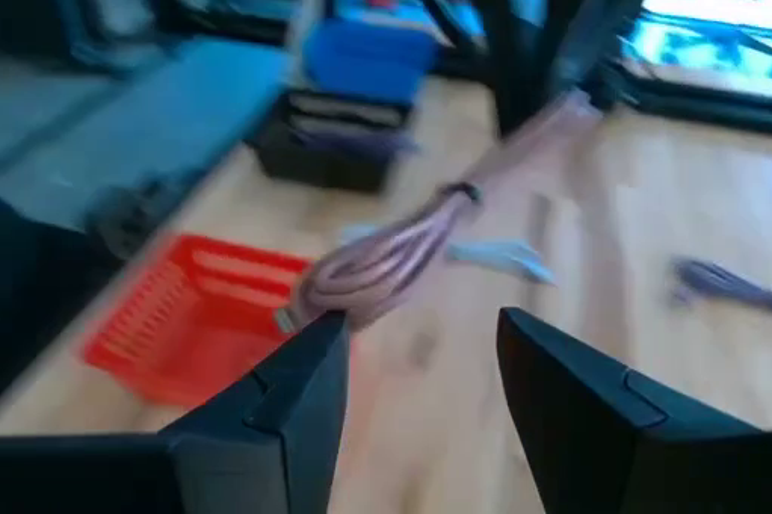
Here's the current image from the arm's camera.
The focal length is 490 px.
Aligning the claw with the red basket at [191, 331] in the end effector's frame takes 153 mm left and 132 mm down.
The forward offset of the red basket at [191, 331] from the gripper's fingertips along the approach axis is 221 mm.
